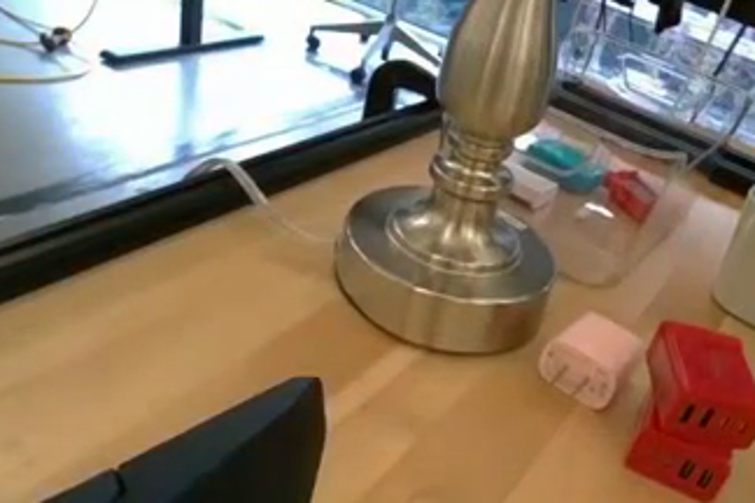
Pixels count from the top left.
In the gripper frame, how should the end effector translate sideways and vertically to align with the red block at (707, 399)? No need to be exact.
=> It's 9 cm to the right and 11 cm down in the gripper's frame.
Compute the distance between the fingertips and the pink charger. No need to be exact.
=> It's 29 cm.
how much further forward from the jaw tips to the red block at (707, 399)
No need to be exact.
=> 21 cm more.
